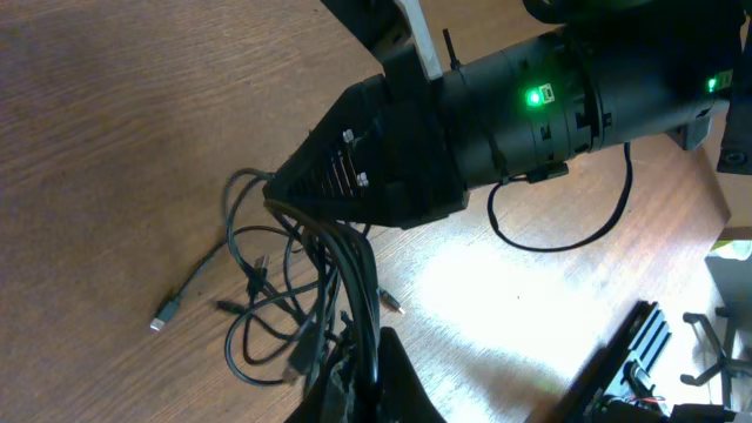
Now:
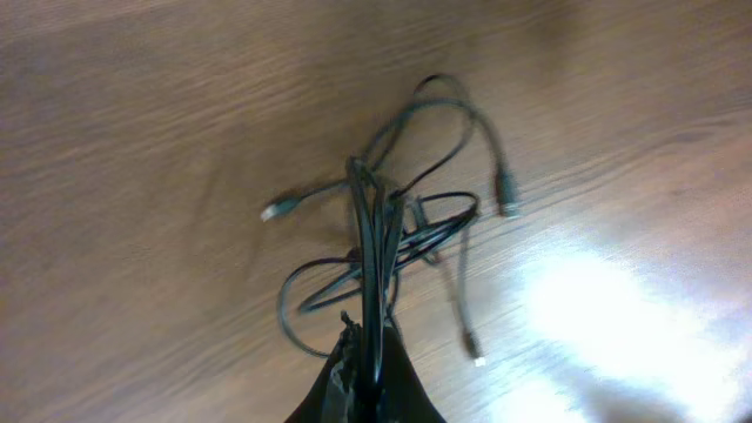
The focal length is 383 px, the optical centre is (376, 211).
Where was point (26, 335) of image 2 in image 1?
out of view
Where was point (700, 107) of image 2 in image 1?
hidden
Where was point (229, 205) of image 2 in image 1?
[66, 262]
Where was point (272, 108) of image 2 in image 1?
[103, 149]
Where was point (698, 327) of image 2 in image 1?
[550, 286]
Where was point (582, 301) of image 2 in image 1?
[454, 285]
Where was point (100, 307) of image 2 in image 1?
out of view
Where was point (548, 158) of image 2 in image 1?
hidden
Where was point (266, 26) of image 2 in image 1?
[81, 61]
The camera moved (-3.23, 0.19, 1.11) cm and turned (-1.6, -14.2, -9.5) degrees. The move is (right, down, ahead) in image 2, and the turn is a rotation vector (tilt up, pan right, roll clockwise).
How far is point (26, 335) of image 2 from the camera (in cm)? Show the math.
Match in image 1: out of view, so can't triangulate
Depth by eye ≈ 26.3 cm
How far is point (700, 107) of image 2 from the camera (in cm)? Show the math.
Match in image 1: hidden, so can't triangulate
Depth by eye ≈ 41.5 cm
